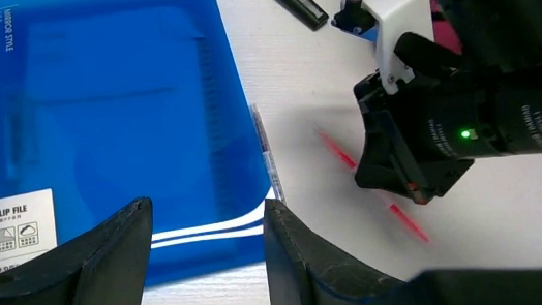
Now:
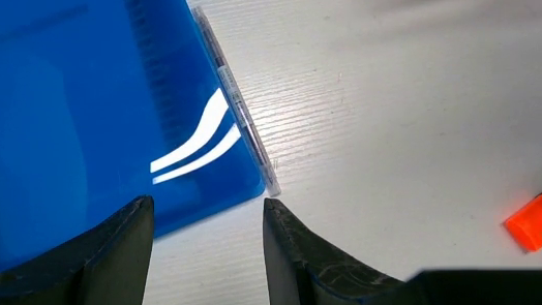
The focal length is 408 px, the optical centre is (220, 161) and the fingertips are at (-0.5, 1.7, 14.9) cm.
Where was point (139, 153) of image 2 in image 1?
[193, 212]
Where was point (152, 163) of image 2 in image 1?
[203, 226]
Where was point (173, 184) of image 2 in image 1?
[215, 241]
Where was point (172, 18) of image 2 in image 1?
[234, 109]
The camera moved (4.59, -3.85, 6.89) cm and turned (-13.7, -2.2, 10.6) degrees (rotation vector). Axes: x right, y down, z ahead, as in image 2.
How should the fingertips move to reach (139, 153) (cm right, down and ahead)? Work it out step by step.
In image 1: (193, 212)
Lens distortion: small
Without the rotation = (193, 212) rotated by (13.7, 2.2, -10.6) degrees = (210, 117)
Disparity in x = 210 - 139 = 71 px
Pixels from centre = 210 - 220 = -10 px
Depth = (focal length · move right - pixels from centre · move ahead) / disparity = (408 · 4.59 - (-10) · 6.89) / 71 = (1872.72 - (-68.9)) / 71 = 1941.62 / 71 = 27.3 cm
Right of the camera = (x - centre x) · depth / focal length = (139 - 220) · 27.3 / 408 = -5.4 cm
Down from the camera = (y - centre y) · depth / focal length = (153 - 161) · 27.3 / 408 = -0.5 cm
Offset = (right, down, depth) - fingertips = (-5.4, -0.5, 27.3) - (-0.5, 1.7, 14.9) = (-4.9, -2.2, 12.4) cm
Would closing now pinch that exact spot? no
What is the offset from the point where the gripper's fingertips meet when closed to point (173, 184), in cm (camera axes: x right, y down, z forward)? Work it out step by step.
In image 1: (215, 241)
Lens distortion: small
Without the rotation = (215, 241) rotated by (13.7, 2.2, -10.6) degrees = (236, 141)
Disparity in x = 236 - 173 = 63 px
Pixels from centre = 236 - 220 = 16 px
Depth = (focal length · move right - pixels from centre · move ahead) / disparity = (408 · 4.59 - 16 · 6.89) / 63 = (1872.72 - 110.24) / 63 = 1762.48 / 63 = 28.0 cm
Right of the camera = (x - centre x) · depth / focal length = (173 - 220) · 28.0 / 408 = -3.2 cm
Down from the camera = (y - centre y) · depth / focal length = (184 - 161) · 28.0 / 408 = 1.6 cm
Offset = (right, down, depth) - fingertips = (-3.2, 1.6, 28.0) - (-0.5, 1.7, 14.9) = (-2.7, -0.1, 13.1) cm
Would closing now pinch that exact spot? no
